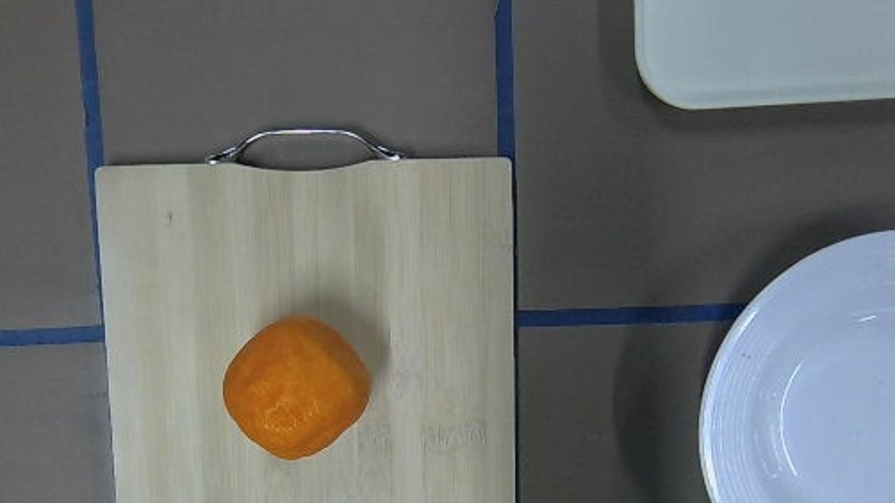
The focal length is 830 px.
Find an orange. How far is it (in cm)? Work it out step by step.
Location: (298, 384)
Endpoints: (244, 431), (346, 342)
Span in the image = sqrt((346 - 244)^2 + (431 - 342)^2) = 135 px
Real span ≈ 7.3 cm
Distance = focal length * real span / span in the image = 830 * 7.3 / 135 = 44.9 cm
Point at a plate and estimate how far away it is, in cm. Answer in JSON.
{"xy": [844, 414], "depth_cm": 49.1}
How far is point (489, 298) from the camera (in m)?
0.49
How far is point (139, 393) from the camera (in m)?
0.50
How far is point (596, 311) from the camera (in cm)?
49.5
